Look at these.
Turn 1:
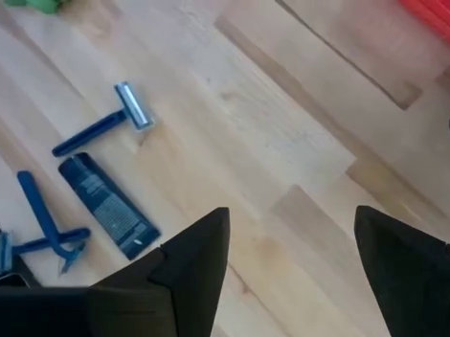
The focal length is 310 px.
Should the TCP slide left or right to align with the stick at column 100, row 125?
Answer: left
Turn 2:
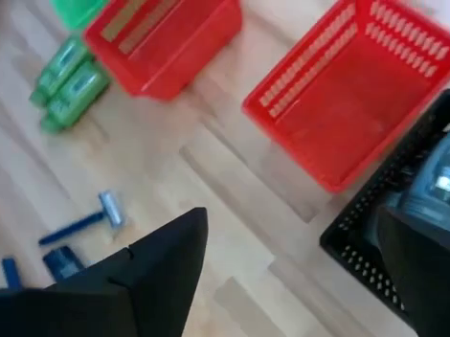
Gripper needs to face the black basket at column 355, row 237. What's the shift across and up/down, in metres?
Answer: right: 0.064, then down: 0.093
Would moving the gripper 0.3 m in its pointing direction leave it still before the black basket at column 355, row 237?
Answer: No
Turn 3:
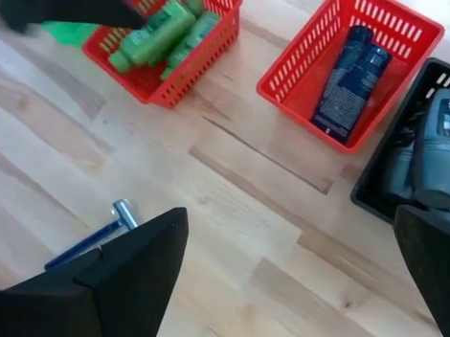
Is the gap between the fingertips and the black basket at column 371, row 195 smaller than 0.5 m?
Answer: Yes
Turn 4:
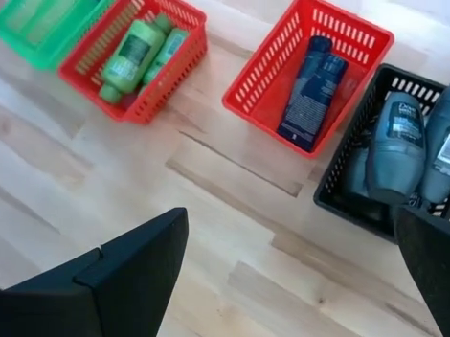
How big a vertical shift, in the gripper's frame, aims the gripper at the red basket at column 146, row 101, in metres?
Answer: up: 0.007
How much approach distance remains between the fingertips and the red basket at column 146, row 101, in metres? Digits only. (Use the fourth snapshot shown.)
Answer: 0.254
